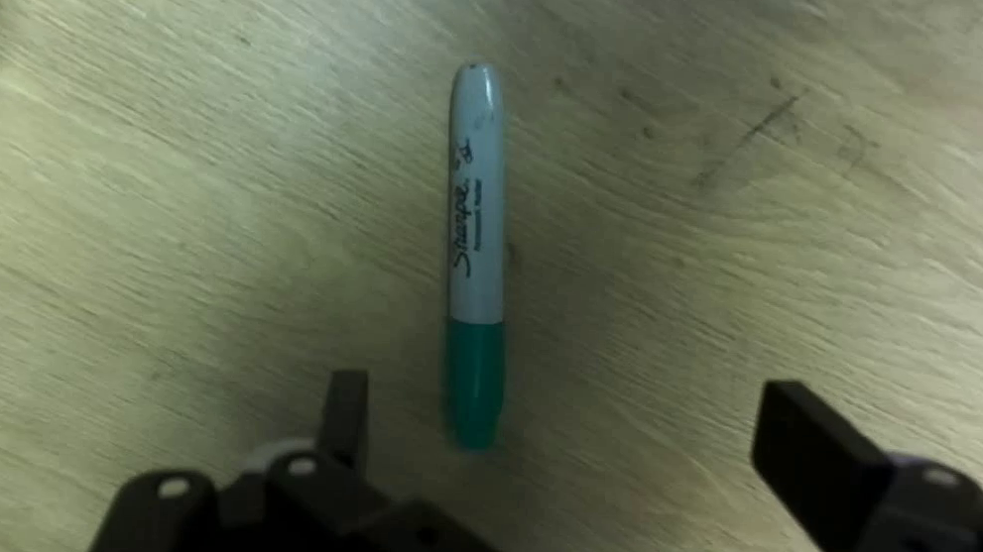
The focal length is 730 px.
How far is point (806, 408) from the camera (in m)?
0.140
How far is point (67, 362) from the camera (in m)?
0.263
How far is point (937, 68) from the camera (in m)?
0.256
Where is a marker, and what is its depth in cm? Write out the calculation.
Location: (476, 256)
Edges: (474, 63), (474, 449)
Apparent size = 449 - 63 = 386 px
Real size ≈ 14.0 cm
Distance from the camera = focal length · real size / apparent size = 730 · 14.0 / 386 = 26.5 cm
